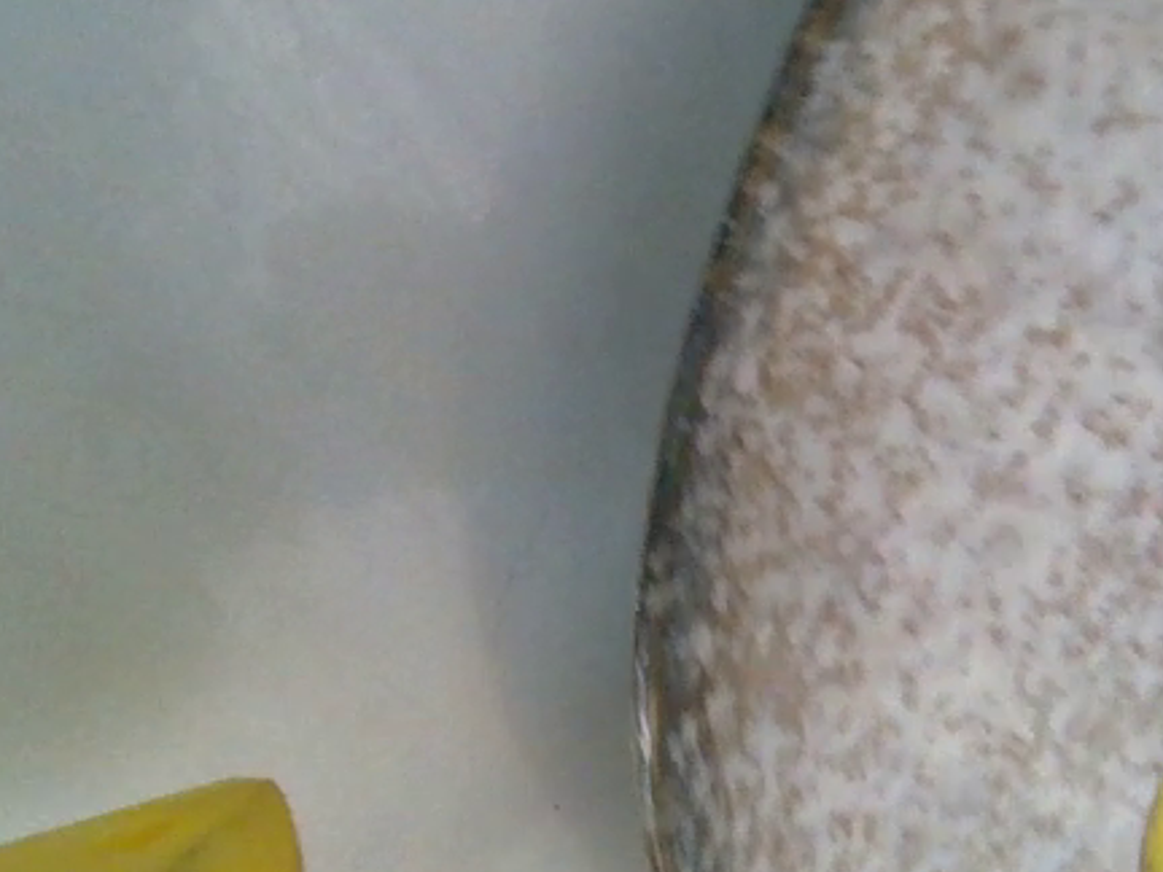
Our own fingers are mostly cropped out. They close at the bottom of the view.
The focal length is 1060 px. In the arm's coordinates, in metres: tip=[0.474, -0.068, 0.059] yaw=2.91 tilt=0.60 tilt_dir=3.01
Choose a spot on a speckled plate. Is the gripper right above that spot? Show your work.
Speckled plate: at (1115, 410)
Going straight down, the gripper lands at: (638, 747)
Error right in the image: about 0.084 m
Error up in the image: about 0.013 m
Image right, in the arm's axes = (cos(yaw), sin(yaw)) = (cos(2.91), sin(2.91)) = (-0.973, 0.230)
Image up, in the arm's axes = (-sin(yaw), cos(yaw)) = (-0.230, -0.973)
Move = error right * image right + error up * image up = 0.084 * (-0.973, 0.230) + 0.013 * (-0.230, -0.973) = (-0.085, 0.007) m
Target = tip + move = (0.474, -0.068) + (-0.085, 0.007) = (0.389, -0.061) m
Length of the move = sqrt((-0.085)^2 + 0.007^2) = 0.085 m
Lined up (within 0.02 m)? 0.085 >= 0.02, so no
